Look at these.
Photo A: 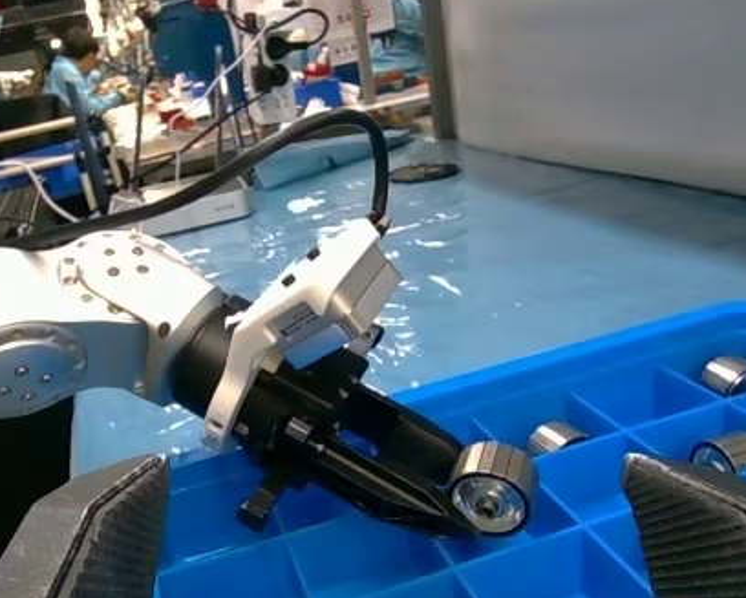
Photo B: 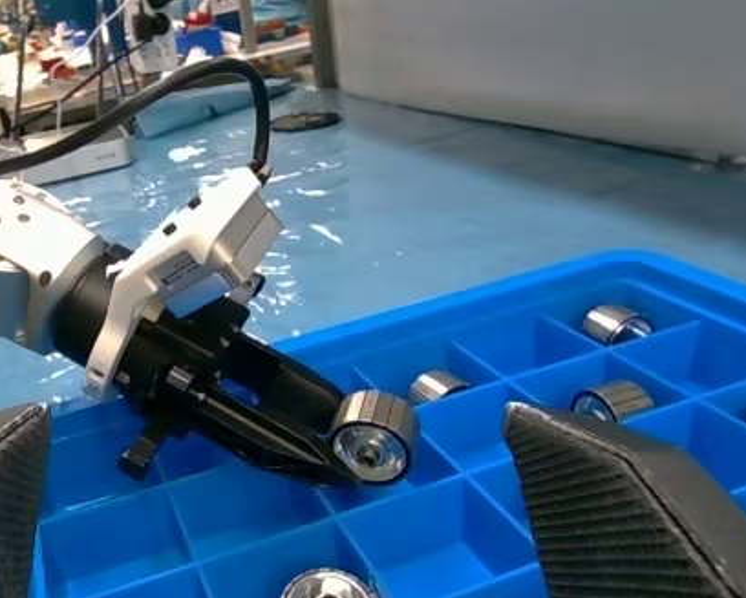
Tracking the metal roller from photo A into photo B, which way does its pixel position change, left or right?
Left

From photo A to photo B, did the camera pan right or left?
Right

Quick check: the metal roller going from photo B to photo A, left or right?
Right

